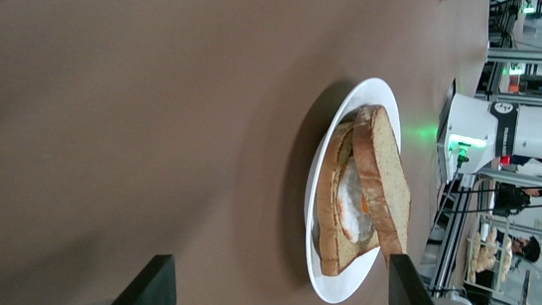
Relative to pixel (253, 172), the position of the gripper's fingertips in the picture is lower.
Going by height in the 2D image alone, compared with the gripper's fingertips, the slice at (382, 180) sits higher.
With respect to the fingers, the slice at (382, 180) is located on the right.
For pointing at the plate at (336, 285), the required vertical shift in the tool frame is down.
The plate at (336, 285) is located 8.9 inches from the end effector's fingertips.
